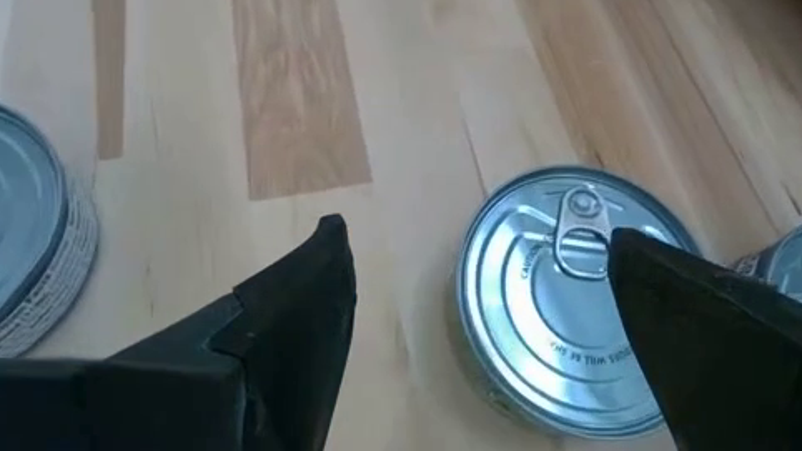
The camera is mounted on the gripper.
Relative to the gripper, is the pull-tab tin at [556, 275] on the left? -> no
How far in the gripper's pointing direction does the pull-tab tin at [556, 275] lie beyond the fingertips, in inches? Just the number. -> 2.0
